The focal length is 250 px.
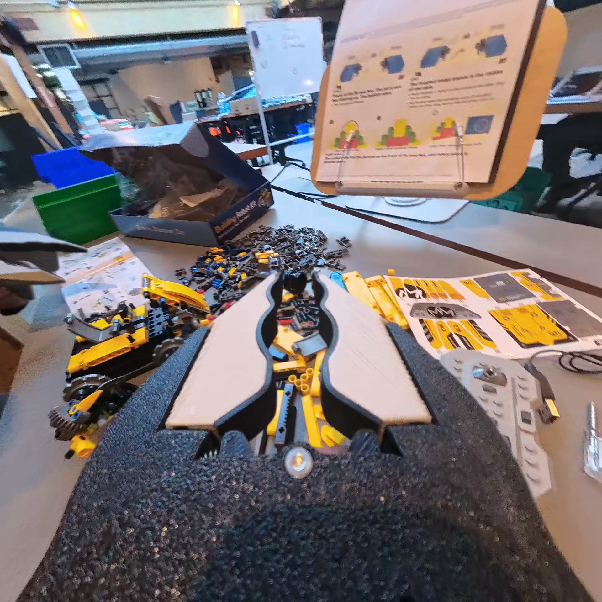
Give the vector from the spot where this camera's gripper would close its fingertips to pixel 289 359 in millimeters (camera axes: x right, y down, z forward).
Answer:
(-11, 76, 115)

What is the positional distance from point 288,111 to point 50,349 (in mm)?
3820

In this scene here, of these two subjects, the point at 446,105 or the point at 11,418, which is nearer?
the point at 11,418

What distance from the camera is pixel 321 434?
7.87 inches

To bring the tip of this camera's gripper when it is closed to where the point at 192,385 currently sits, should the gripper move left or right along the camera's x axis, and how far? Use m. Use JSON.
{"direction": "left", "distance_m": 0.030}

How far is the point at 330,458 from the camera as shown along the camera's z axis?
0.05 metres

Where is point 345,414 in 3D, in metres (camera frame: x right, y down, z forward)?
(0.012, 0.031, 0.070)

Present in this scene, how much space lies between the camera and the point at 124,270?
461mm

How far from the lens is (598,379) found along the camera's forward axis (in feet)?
0.68

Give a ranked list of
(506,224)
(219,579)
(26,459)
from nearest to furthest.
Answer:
1. (219,579)
2. (26,459)
3. (506,224)

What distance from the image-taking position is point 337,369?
7.8cm

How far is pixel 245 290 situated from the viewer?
14.49 inches

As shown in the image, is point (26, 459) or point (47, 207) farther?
point (47, 207)

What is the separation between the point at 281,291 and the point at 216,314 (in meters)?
0.23

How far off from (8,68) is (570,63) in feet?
19.74

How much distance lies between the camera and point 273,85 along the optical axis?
2.74 m

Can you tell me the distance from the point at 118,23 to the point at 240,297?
7.65 meters

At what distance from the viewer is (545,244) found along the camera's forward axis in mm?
361

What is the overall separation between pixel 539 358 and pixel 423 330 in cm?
10.0

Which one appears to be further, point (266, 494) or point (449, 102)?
point (449, 102)

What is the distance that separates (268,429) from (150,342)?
0.17 metres

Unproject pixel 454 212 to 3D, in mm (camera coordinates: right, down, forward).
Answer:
(286, -165, 471)

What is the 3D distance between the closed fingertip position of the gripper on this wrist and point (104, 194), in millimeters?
715

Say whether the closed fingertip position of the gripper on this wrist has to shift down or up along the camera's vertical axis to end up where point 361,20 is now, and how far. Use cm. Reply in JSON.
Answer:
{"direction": "up", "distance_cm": 46.0}

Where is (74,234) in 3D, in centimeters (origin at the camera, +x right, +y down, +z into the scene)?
(-55.3, -16.1, 61.5)

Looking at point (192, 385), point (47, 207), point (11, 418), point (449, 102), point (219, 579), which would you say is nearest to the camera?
point (219, 579)

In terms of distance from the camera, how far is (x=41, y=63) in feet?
14.76
